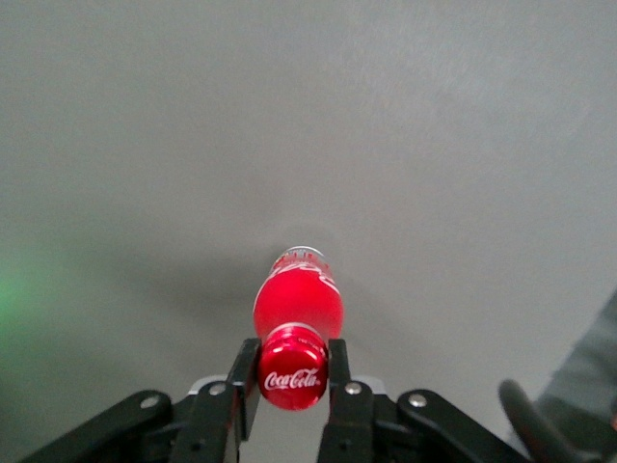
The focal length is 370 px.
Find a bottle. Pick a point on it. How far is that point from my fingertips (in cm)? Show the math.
Where the fingertips would meet: at (289, 359), depth ≈ 15.5 cm
Bottle: at (299, 304), depth ≈ 17.3 cm
Ahead = object depth - fingertip depth = 17.3 - 15.5 = 1.8 cm
Right of the fingertips ≈ 0.3 cm
Down from the fingertips ≈ -2.0 cm
Total distance = √(ahead² + right² + down²) = √(1.8² + 0.3² + (-2.0)²) = 2.7 cm
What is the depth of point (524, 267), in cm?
37.9
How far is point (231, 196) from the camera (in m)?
0.37
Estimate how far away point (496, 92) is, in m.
0.35
